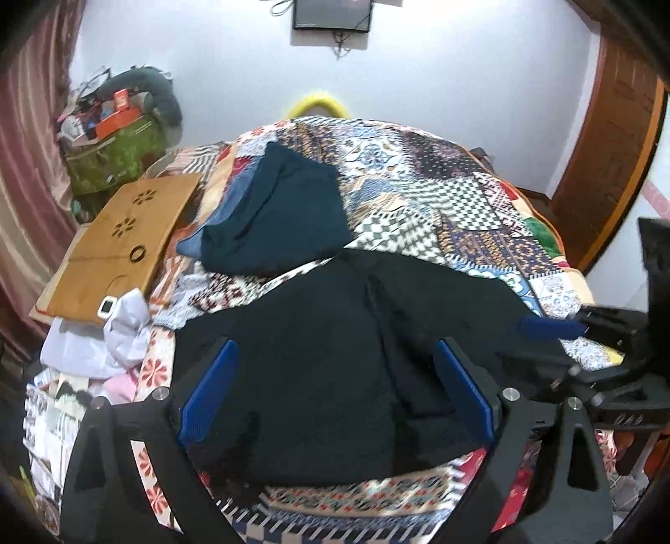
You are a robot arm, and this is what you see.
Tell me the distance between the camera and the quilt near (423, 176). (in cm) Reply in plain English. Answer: Relative to the camera, the quilt near (423, 176) sits at a depth of 63.5 centimetres.
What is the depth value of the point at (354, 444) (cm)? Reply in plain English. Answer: Judging by eye, the point at (354, 444) is 15.6 centimetres from the camera.
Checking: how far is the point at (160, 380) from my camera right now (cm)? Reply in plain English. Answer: From where the picture was taken, the point at (160, 380) is about 24.9 centimetres away.
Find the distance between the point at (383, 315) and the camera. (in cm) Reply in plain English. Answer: The point at (383, 315) is at a depth of 25.2 centimetres.
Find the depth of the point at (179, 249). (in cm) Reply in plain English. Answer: The point at (179, 249) is at a depth of 39.8 centimetres.
